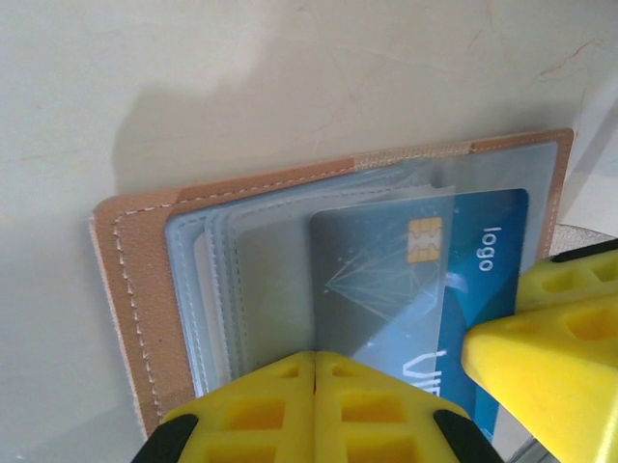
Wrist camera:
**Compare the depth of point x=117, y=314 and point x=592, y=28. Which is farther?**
I think point x=592, y=28.

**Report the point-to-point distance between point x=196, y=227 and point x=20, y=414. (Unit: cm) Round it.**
5 centimeters or so.

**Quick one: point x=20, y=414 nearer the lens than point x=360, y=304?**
yep

